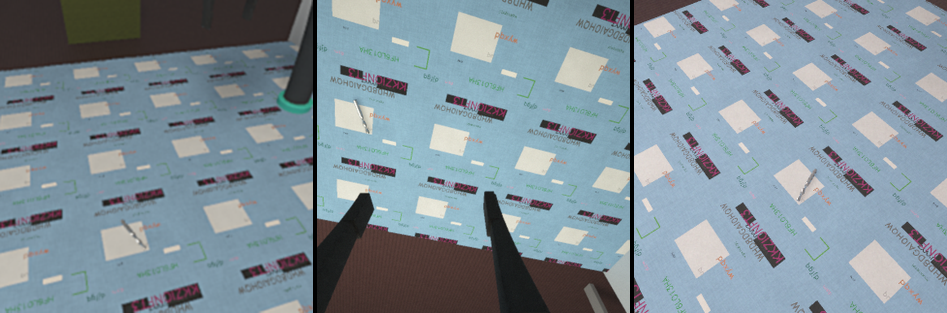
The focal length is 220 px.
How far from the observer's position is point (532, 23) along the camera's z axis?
34.9cm

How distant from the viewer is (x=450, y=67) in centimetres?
37.5

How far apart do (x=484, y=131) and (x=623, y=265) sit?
0.58 m

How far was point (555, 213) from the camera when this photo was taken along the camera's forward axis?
0.56m

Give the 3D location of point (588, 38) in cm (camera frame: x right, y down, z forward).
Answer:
(18.8, -19.3, 36.4)

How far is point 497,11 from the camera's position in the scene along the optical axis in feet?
1.11

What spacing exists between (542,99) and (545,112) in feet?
0.10

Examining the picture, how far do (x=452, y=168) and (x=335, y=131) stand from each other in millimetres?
253

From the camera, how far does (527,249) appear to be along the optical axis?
622 mm

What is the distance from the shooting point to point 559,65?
0.38 meters

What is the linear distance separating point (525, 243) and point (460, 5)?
57.3cm

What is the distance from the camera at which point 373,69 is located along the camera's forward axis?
0.37m

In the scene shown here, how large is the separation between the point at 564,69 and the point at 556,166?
0.20m

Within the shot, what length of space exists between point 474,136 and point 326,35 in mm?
307

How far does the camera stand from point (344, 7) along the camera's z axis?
1.067 ft

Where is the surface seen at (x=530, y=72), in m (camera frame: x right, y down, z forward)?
(0.099, -0.147, 0.386)

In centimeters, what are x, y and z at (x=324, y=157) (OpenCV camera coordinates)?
(-32.4, 0.3, 45.4)

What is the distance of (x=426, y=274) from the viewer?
209.1 cm
